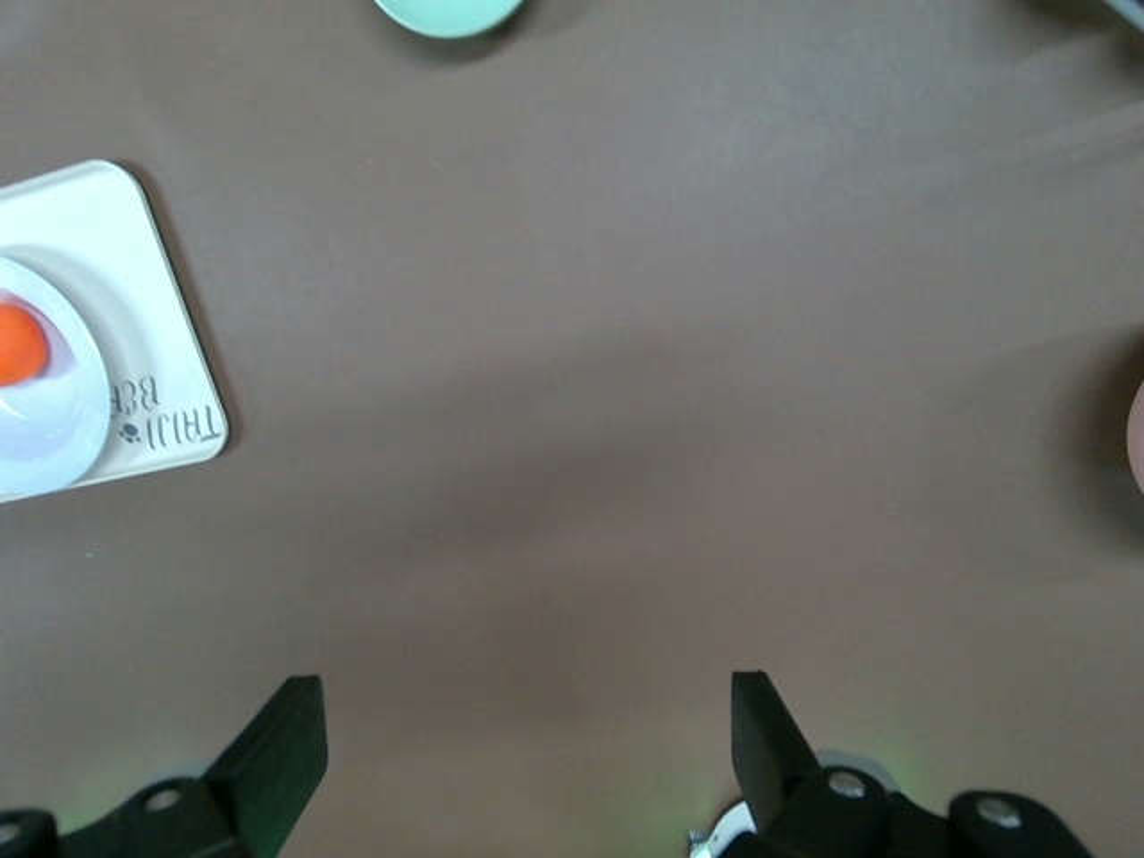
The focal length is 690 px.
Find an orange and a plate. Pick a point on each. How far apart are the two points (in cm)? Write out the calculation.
Orange: at (22, 335), depth ~ 59.5 cm
Plate: at (58, 412), depth ~ 65.0 cm
Offset across the image ~ 6.6 cm
Depth offset = 65.0 - 59.5 = 5.5 cm
Total distance = sqrt(offset across the image**2 + depth offset**2) = sqrt(6.6**2 + 5.5**2) = 8.6 cm
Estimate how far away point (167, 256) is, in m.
0.59
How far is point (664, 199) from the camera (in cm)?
52.3
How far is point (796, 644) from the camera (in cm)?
60.9
